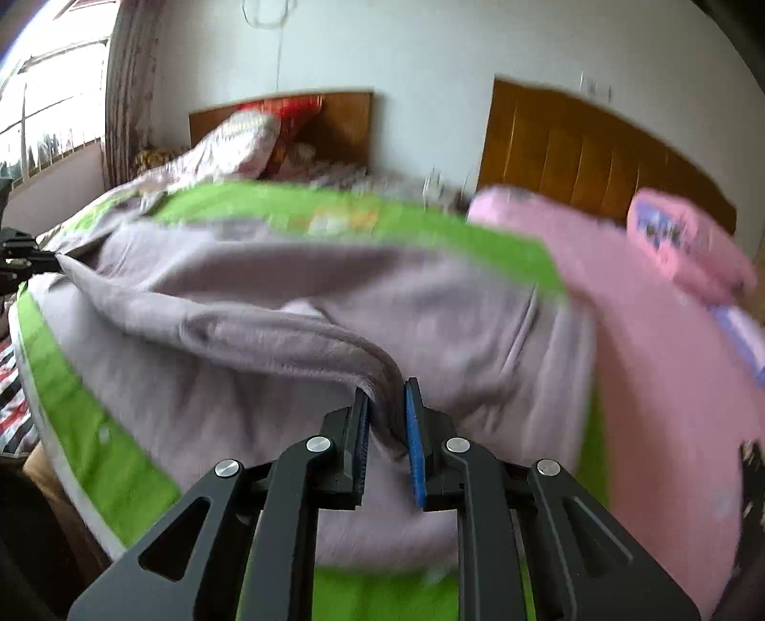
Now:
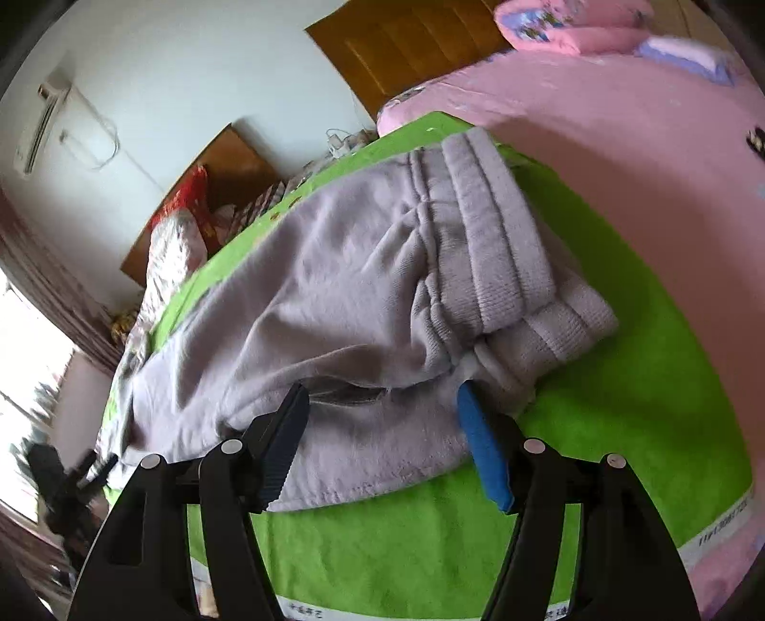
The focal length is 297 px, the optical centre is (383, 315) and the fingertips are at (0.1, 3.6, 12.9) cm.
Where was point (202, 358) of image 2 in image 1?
[203, 278]
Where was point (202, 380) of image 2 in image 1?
[192, 295]
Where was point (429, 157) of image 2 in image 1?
[543, 314]
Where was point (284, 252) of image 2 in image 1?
[365, 269]
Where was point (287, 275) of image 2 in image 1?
[352, 290]
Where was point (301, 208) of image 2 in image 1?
[415, 252]
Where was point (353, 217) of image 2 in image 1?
[452, 301]
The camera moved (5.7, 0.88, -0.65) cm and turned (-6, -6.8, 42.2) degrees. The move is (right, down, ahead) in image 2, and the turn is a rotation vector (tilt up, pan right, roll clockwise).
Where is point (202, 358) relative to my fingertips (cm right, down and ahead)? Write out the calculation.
In image 1: (203, 278)
Lens distortion: too large to triangulate
Depth ≈ 24.0 cm
Right of the camera ≈ -17.0 cm
Down from the camera ≈ 4.1 cm
Offset = (right, down, depth) − fingertips = (-17.0, 4.1, 24.0) − (0.1, 3.6, 12.9) = (-17.1, 0.5, 11.1) cm
Would the fingertips close on that exact spot? no
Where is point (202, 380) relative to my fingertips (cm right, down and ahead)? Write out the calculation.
In image 1: (192, 295)
Lens distortion: too large to triangulate
Depth ≈ 24.2 cm
Right of the camera ≈ -17.3 cm
Down from the camera ≈ 6.3 cm
Offset = (right, down, depth) − fingertips = (-17.3, 6.3, 24.2) − (0.1, 3.6, 12.9) = (-17.4, 2.7, 11.3) cm
Would the fingertips close on that exact spot? no
